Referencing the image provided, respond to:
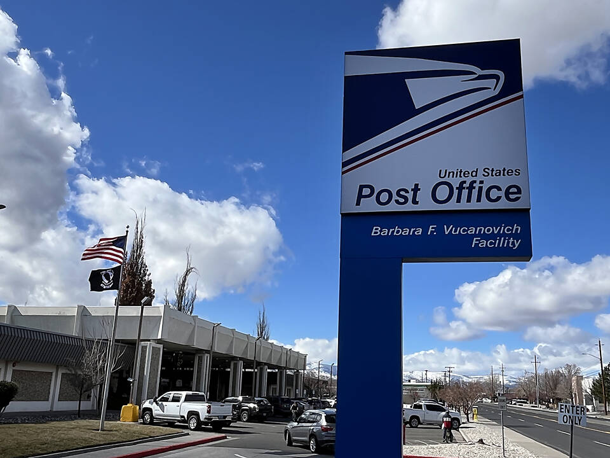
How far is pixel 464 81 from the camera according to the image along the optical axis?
458 inches

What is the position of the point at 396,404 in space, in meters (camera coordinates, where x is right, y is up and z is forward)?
(1.59, -3.03, 9.86)

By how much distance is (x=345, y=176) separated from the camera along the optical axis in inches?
454

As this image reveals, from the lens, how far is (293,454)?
20.9 meters

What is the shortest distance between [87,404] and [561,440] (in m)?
31.0

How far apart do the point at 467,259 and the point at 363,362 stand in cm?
266

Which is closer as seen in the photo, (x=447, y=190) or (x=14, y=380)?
(x=447, y=190)

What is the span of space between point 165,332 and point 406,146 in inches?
1204

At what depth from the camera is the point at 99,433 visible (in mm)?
22912

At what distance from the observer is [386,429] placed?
9.76 meters

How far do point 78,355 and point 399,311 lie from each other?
1244 inches

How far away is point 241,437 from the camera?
2751 cm

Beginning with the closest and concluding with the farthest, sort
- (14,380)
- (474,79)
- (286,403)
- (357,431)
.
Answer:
(357,431)
(474,79)
(14,380)
(286,403)

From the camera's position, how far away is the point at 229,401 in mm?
41079

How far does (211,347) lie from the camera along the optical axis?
41879mm

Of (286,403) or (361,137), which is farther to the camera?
(286,403)

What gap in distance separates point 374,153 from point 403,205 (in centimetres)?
131

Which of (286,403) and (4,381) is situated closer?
(4,381)

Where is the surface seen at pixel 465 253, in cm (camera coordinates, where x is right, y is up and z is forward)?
(293, -45, 1039)

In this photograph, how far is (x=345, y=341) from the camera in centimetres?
1033

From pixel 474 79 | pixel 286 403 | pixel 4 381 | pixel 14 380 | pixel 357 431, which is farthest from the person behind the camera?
pixel 286 403

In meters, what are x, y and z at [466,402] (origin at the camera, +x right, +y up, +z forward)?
(13.97, -15.07, 49.44)

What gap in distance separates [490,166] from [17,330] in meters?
28.8
